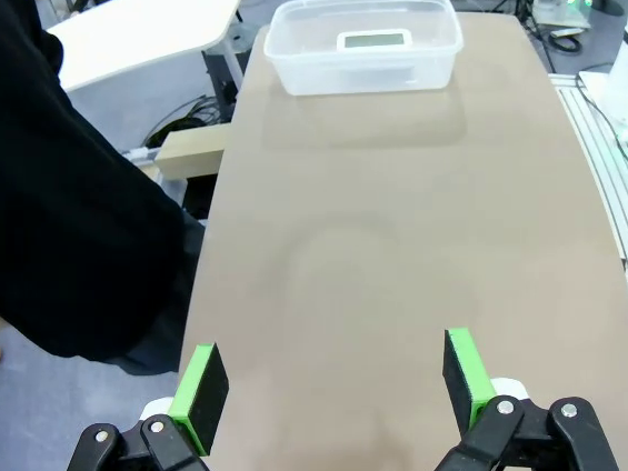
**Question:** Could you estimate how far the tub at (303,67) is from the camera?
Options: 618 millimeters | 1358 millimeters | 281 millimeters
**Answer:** 618 millimeters

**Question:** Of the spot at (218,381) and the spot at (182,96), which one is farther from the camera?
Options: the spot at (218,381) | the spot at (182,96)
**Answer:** the spot at (182,96)

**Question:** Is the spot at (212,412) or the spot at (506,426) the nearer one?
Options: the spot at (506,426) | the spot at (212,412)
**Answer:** the spot at (506,426)

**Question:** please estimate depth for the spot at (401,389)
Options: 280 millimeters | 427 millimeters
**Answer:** 427 millimeters

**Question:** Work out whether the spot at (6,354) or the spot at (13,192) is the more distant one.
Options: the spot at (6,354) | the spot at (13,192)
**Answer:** the spot at (6,354)

